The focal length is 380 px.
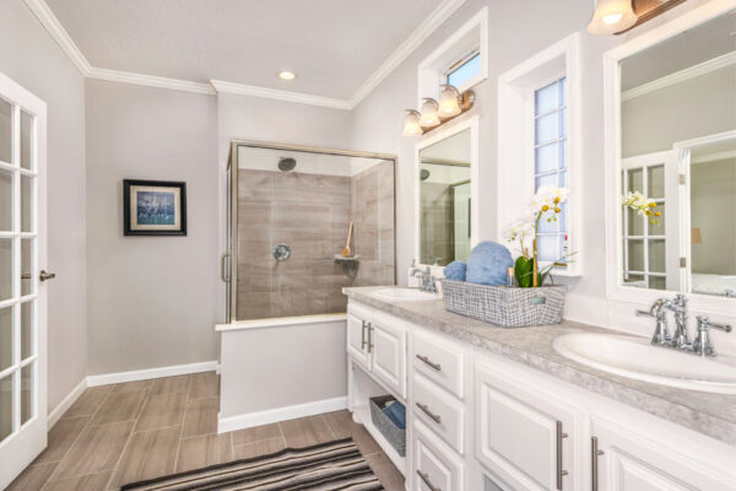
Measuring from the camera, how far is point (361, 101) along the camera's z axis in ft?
11.7

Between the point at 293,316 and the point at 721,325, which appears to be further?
the point at 293,316

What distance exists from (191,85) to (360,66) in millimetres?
1541

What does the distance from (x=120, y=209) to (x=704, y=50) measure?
3751mm

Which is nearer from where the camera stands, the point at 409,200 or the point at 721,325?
the point at 721,325

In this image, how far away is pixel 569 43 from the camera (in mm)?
1504

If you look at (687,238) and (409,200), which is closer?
(687,238)

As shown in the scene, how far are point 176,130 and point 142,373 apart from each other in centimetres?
215

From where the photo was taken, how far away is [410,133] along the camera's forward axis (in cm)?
248

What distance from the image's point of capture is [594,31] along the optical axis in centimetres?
129

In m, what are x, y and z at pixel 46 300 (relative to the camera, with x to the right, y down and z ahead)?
(-1.83, 0.31, 2.16)

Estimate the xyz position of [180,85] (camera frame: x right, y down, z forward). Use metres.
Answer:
(-1.65, -1.41, 3.36)

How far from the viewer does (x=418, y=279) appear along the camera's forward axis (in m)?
2.58

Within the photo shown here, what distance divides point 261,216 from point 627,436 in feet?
7.69

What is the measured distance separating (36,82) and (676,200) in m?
3.30

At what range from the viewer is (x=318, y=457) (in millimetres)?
2113

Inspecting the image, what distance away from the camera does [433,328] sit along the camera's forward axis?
1.51 meters

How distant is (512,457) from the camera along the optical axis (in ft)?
3.65

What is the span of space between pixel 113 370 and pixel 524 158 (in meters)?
3.56

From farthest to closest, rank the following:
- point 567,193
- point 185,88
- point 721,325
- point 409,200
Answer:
point 185,88 → point 409,200 → point 567,193 → point 721,325

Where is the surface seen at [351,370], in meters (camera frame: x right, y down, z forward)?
(-0.11, 0.85, 2.61)

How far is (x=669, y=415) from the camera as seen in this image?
0.73 metres

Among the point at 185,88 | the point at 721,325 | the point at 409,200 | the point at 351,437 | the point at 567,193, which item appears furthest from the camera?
the point at 185,88
